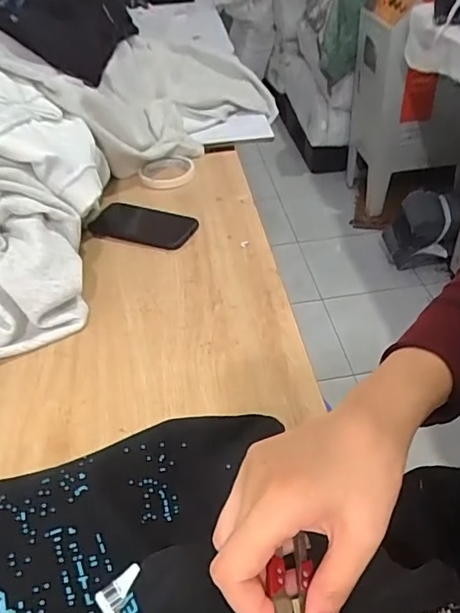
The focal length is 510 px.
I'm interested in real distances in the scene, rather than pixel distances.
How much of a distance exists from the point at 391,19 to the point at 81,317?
1.687 m

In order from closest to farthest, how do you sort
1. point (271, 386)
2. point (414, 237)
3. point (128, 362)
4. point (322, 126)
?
1. point (271, 386)
2. point (128, 362)
3. point (414, 237)
4. point (322, 126)

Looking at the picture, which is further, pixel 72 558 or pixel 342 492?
pixel 72 558

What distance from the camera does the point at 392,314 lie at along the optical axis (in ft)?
5.946

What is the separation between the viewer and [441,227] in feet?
5.981

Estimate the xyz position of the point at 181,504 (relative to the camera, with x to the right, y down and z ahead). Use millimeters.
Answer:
(-41, 168, 420)

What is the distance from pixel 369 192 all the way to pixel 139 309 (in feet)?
5.774

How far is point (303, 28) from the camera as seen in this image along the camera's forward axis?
253.1 cm

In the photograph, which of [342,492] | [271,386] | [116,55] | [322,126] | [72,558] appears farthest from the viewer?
[322,126]

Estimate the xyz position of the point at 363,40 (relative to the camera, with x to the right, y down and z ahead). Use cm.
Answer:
(48.1, -92.5, 193.9)

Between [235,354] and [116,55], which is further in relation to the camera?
[116,55]

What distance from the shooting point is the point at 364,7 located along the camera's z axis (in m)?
1.936

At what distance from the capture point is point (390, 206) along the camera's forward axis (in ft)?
7.199

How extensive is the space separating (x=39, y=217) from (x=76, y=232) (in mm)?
50

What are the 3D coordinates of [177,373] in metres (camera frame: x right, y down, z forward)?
(-0.056, 0.075, 0.562)

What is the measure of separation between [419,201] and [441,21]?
0.521m

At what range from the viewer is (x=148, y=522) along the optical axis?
1.340 ft

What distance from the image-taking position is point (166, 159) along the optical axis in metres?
0.944

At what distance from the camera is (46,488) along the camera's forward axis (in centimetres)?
41.8

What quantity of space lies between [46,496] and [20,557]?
0.049 m

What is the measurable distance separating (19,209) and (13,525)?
373mm

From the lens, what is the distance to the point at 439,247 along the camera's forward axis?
1.873 meters

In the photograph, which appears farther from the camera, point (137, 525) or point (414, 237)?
point (414, 237)
